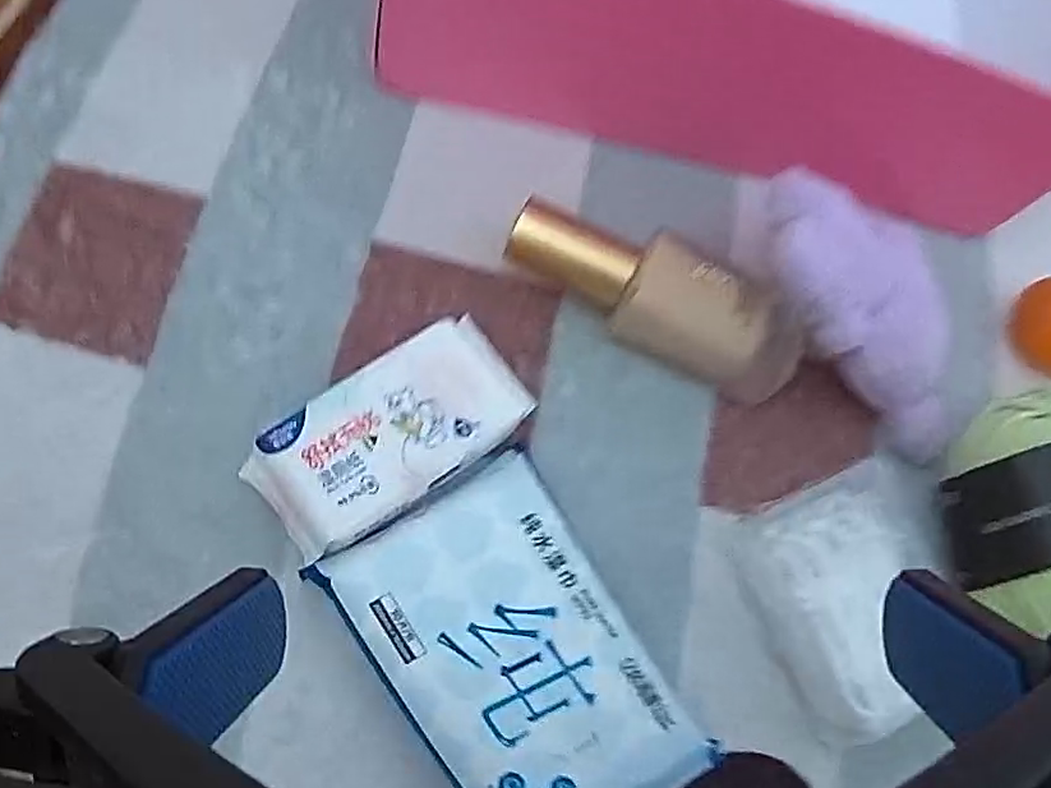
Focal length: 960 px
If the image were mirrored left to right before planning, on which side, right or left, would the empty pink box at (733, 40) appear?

Left

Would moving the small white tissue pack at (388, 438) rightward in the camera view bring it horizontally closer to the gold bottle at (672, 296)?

Yes

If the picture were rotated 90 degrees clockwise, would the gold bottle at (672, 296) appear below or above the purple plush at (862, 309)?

Above

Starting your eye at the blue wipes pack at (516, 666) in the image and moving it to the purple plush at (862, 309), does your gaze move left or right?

Right

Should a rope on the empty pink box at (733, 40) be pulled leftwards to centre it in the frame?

Yes

